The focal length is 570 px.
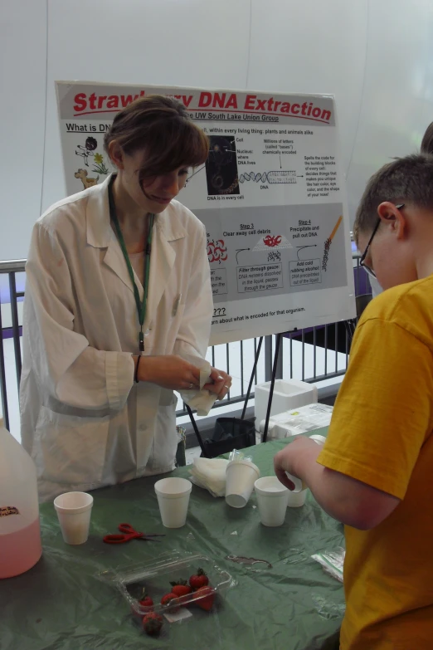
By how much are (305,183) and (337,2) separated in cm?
542

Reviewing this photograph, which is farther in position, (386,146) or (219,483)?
(386,146)

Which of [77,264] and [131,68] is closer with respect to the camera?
[77,264]

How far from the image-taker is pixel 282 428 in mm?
3184

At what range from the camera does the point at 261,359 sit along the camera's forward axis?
571cm

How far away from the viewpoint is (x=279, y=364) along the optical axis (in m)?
5.20

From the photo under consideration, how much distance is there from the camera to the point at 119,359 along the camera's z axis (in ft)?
5.30

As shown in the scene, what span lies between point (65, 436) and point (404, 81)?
8.39m

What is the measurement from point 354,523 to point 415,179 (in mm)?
574

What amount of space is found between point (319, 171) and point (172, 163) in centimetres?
144

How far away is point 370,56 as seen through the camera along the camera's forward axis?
25.3 feet

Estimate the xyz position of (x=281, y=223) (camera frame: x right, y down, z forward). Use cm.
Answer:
(31, -48, 270)

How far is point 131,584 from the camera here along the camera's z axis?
3.91ft

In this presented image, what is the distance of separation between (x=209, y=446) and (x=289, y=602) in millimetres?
1529

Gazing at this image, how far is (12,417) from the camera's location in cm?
416

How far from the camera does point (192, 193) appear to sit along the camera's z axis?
2.47 meters

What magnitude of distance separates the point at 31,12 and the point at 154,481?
417 centimetres

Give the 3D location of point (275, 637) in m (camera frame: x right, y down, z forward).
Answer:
(0.11, 0.58, 1.07)

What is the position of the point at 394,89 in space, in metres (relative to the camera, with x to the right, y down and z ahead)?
(2.60, -3.45, 8.36)

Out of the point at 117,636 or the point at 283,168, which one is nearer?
the point at 117,636

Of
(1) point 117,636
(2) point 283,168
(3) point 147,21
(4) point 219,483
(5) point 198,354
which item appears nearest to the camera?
(1) point 117,636

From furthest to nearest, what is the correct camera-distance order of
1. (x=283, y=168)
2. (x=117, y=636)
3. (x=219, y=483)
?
(x=283, y=168)
(x=219, y=483)
(x=117, y=636)

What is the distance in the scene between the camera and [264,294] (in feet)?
8.75
